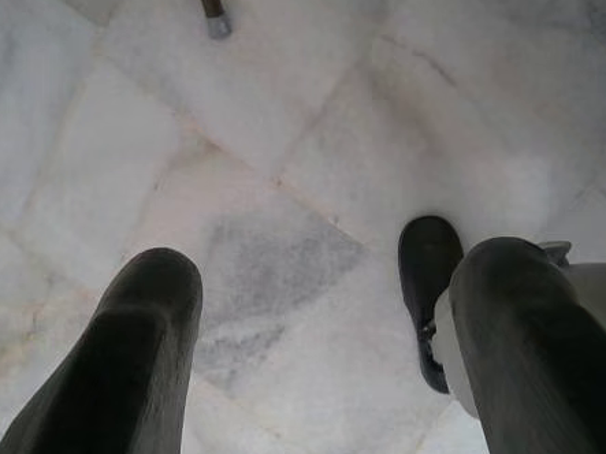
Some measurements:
Range to the pale floor tiles located at (256, 130)? Give it in cm. Answer in JSON.
Answer: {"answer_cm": 62.8}
Depth reading at point (342, 349)? Give it in cm. Answer in JSON.
Answer: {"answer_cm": 62.7}
Measure the straight-line distance from the pale floor tiles located at (256, 130) to point (248, 159). Give it in cm. Answer in JSON.
Answer: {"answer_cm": 3.3}
depth from camera for point (248, 159)
Give it in cm. Answer in JSON.
Answer: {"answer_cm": 63.0}
What distance separates point (290, 322) from the camera? Give it in cm. Answer in JSON.
Answer: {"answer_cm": 63.4}
